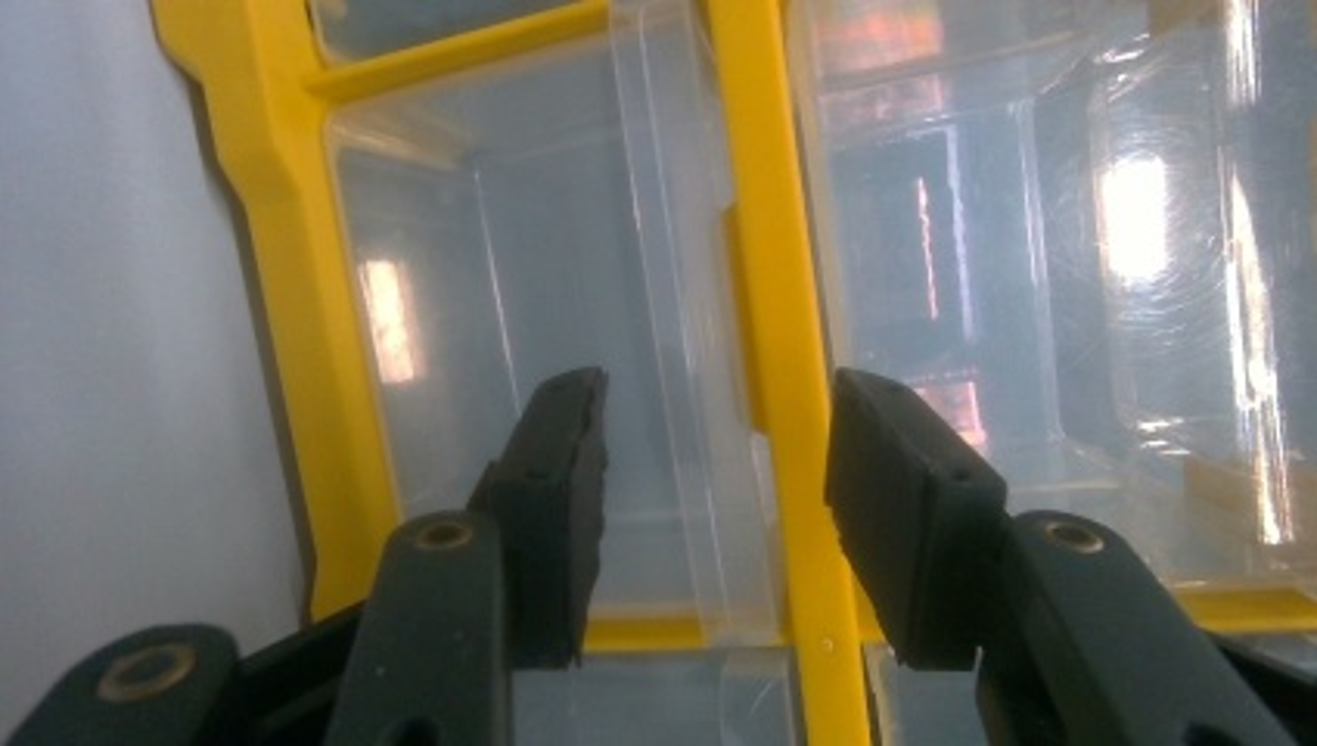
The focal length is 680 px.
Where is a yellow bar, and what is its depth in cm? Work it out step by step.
Pixel: (778, 355)
Endpoints: (758, 375), (820, 367)
Span in the image = sqrt((820 - 758)^2 + (375 - 367)^2) = 63 px
Physical span: about 1.1 cm
Distance from the camera = focal length * physical span / span in the image = 680 * 1.1 / 63 = 11.9 cm
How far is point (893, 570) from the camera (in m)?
0.072
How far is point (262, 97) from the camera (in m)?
0.129
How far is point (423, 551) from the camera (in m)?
0.065
